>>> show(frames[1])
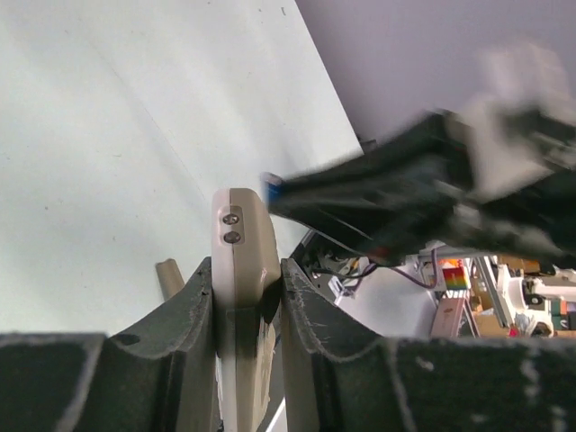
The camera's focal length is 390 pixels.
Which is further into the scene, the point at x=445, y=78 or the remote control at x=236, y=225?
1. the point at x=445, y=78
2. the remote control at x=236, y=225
1

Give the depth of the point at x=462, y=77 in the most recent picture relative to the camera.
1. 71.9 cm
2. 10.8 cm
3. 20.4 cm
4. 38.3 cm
1

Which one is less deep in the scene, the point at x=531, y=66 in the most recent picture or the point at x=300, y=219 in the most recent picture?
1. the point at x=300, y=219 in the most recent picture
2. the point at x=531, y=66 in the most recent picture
2

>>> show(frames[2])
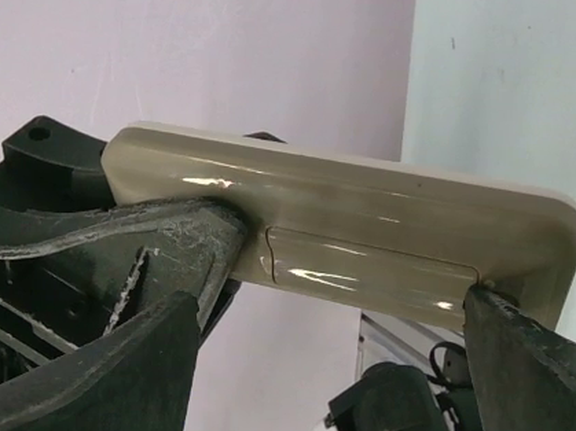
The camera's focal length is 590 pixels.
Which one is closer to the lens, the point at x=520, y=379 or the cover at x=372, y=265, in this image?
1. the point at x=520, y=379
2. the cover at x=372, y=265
1

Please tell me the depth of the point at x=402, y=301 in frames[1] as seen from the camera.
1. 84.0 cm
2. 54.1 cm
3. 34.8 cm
1

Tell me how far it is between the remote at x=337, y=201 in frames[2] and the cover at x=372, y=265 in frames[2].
2.0 cm

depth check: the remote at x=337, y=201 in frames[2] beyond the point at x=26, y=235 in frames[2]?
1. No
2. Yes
1

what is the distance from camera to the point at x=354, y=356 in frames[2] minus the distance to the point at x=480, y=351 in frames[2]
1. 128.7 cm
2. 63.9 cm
2

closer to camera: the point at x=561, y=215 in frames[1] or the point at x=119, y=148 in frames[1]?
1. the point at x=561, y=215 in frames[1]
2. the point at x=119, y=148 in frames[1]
1

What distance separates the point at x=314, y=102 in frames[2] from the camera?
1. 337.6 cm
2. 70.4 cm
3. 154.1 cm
2

